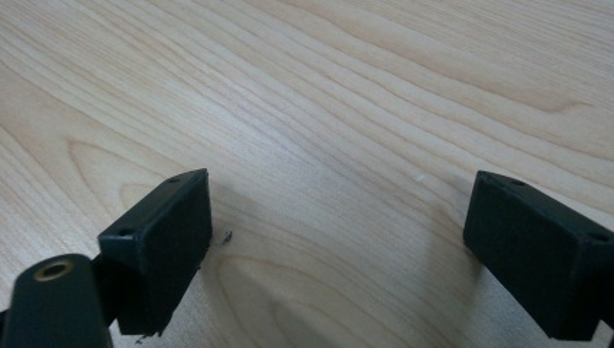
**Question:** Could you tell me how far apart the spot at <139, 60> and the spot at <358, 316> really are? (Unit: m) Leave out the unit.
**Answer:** 0.135

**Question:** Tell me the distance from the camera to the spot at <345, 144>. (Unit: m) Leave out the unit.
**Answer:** 0.118

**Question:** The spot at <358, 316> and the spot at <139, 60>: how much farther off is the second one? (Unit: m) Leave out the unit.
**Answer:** 0.044

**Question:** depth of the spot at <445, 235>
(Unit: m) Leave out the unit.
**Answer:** 0.104

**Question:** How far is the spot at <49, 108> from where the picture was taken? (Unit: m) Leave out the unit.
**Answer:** 0.126

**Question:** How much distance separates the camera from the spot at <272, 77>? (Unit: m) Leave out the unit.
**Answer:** 0.133

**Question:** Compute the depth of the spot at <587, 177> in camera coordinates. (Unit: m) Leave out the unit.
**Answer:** 0.112

